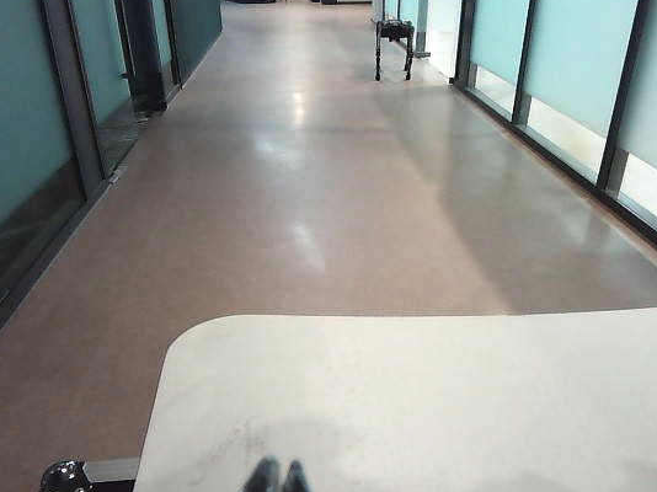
Could you check which is nearer to the camera, the dog at 396,35 or the spot at pixel 604,42?
spot at pixel 604,42

Please compute the straight-line distance between the spot at pixel 589,33 and the dog at 396,35. (in centimetres) Round it.
267

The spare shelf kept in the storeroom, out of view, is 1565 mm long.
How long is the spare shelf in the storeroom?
The spare shelf is 1565 mm long.

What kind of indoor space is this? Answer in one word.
Corridor

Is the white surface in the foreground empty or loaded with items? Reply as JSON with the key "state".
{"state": "empty"}

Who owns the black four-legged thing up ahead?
The photo doesn't show who owns it, so I can't tell.

